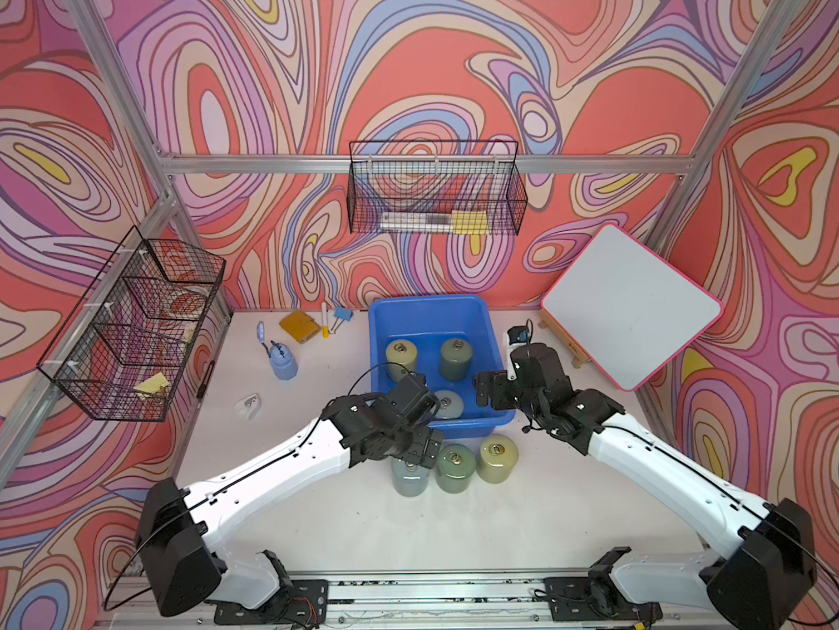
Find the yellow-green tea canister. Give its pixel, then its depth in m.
(498, 453), 0.836 m
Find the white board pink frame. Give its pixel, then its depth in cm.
(629, 312), 114.3 cm
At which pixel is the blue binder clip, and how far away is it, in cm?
(341, 314), 120.7 cm
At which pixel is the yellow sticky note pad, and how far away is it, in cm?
(301, 327), 117.3 cm
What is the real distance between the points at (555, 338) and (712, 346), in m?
0.36
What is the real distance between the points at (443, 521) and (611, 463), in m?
0.42
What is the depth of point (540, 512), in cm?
86.6
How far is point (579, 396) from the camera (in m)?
0.60
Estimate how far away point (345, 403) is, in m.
0.54
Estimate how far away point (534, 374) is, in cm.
60.2
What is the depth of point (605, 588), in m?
0.66
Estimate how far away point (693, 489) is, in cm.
45.3
